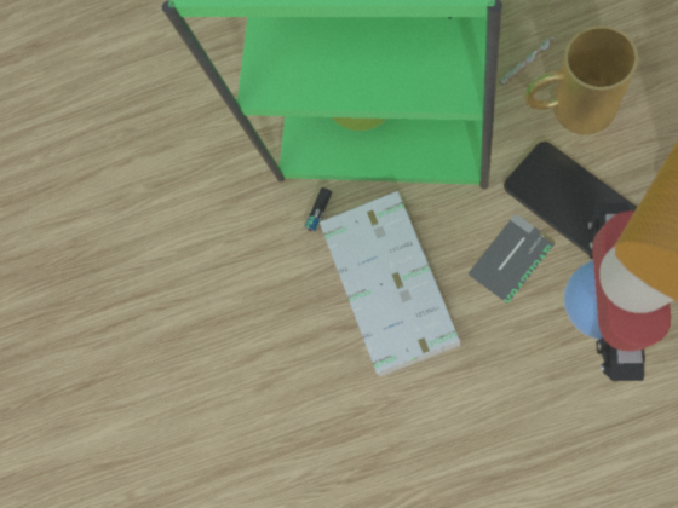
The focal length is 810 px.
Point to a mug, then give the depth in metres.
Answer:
(592, 65), 0.882 metres

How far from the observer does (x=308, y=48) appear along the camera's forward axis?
2.499 ft

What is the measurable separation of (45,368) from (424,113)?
52.6 centimetres

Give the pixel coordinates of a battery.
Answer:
[317,209]

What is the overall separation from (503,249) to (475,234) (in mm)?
35

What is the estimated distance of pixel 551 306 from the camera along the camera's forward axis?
33.81 inches

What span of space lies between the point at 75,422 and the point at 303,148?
40.1cm

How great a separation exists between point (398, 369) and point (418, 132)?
0.27 m

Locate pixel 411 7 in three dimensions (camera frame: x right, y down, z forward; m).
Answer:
(0.050, -0.170, 0.560)

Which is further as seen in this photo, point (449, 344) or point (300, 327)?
point (300, 327)

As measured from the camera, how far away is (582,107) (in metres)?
0.83

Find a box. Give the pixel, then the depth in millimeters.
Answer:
(389, 284), 853 millimeters

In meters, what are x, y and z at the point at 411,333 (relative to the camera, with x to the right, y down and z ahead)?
(0.074, 0.082, 0.837)

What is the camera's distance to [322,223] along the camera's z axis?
881 millimetres

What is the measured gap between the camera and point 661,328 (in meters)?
0.51

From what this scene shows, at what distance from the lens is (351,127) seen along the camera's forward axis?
888 millimetres

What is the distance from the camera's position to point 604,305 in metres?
0.53

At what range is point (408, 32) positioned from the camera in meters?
0.75
